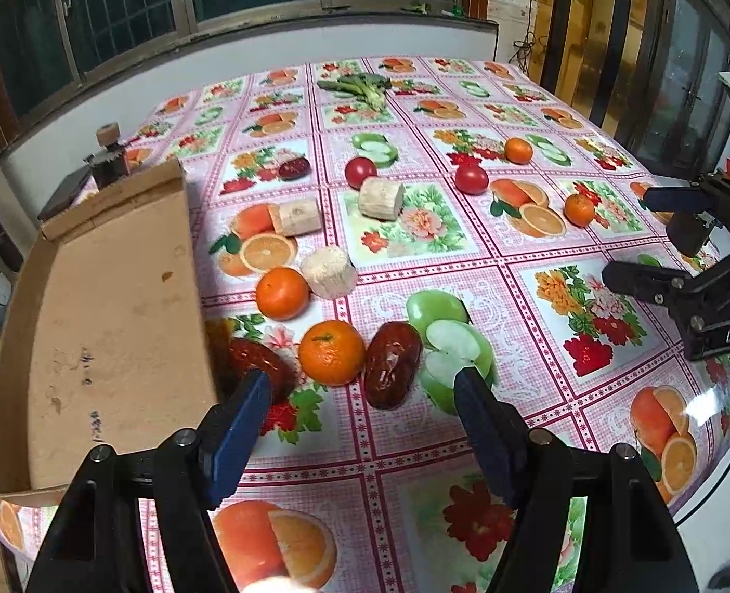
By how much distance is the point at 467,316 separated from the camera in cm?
20.2

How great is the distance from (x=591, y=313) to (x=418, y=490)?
0.18 metres

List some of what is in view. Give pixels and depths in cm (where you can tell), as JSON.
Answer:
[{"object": "dark red date", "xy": [255, 360]}, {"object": "cardboard tray", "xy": [102, 312], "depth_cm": 19.6}]

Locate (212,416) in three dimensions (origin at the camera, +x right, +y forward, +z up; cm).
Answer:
(-4.5, 8.2, -3.6)

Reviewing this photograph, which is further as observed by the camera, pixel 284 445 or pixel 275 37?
pixel 275 37

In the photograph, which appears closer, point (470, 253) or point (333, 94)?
point (470, 253)

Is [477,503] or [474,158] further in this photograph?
[474,158]

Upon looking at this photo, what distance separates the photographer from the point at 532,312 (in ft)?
0.66

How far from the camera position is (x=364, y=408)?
16.7 cm

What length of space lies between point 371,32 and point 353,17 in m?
0.10

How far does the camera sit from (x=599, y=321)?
0.19 meters

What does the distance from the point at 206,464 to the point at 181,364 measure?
13.5 centimetres

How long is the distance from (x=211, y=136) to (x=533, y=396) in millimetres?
490

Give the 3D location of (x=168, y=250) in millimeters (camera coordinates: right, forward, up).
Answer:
(-172, 240, 40)

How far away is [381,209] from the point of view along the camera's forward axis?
0.24 metres

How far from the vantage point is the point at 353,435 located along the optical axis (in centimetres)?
15.7

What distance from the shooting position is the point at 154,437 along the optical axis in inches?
5.75

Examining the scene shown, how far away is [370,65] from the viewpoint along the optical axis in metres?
0.55
